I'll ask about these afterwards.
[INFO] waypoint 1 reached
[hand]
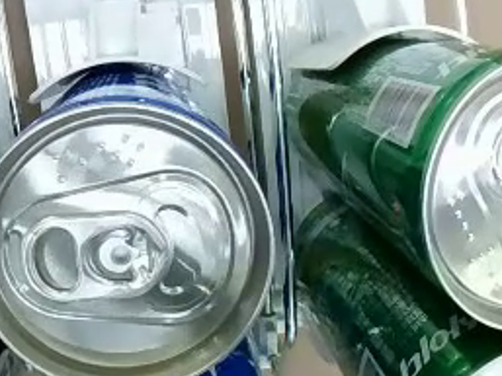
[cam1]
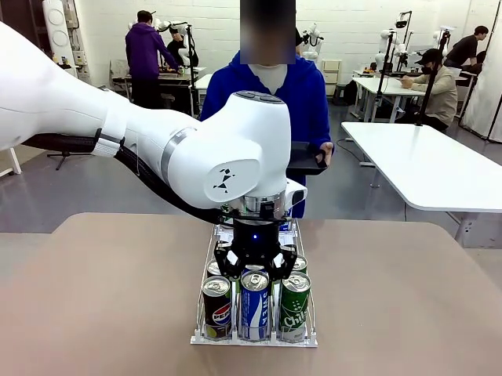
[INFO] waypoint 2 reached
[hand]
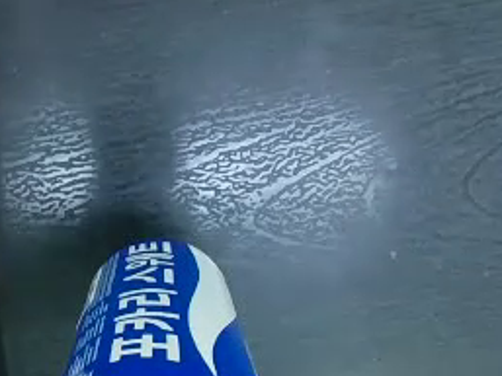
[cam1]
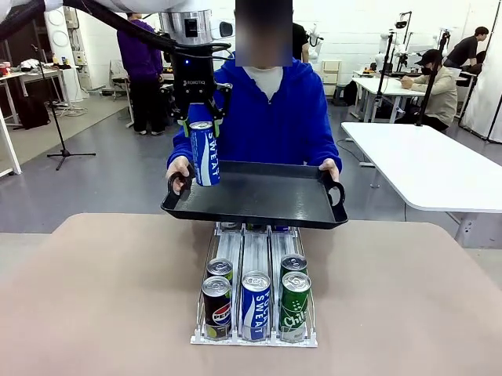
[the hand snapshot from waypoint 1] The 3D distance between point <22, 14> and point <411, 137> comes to 15.5 centimeters.
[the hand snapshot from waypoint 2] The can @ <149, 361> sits 13.4 centimeters from the camera.
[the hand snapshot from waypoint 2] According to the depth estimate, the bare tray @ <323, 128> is 30.8 centimeters from the camera.
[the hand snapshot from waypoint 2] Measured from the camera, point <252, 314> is 31.5 centimeters away.
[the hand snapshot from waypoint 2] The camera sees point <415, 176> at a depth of 32.0 centimeters.
